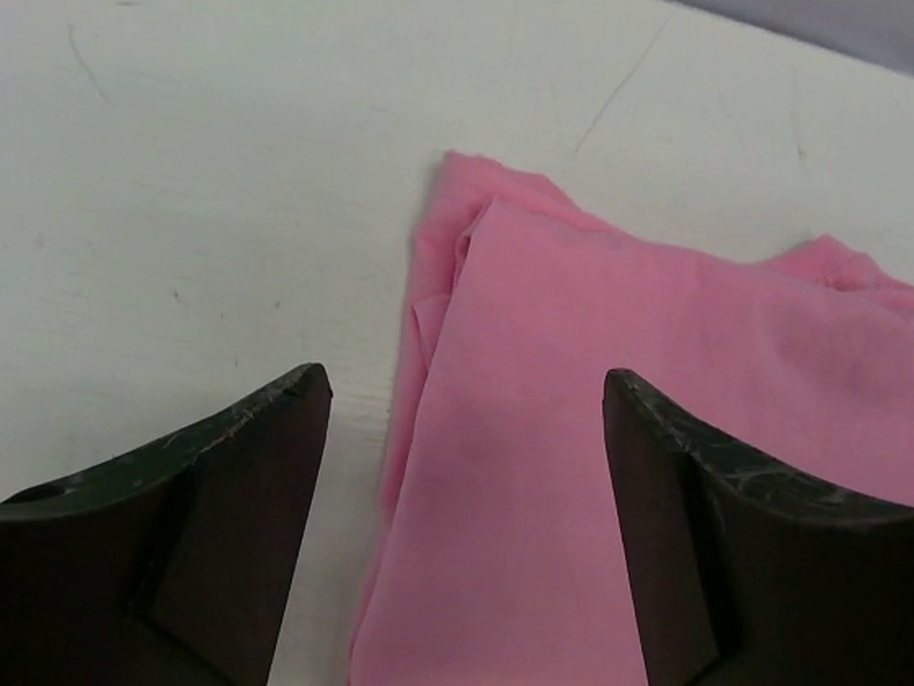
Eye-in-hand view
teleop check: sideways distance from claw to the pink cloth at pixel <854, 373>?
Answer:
Right 5.8 inches.
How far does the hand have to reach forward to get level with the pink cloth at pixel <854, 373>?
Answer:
2.2 inches.
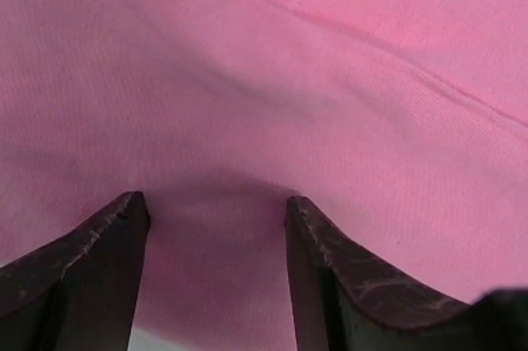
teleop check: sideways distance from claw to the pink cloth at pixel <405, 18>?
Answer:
Right 2.0 inches.
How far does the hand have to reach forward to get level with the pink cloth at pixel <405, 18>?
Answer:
1.4 inches.
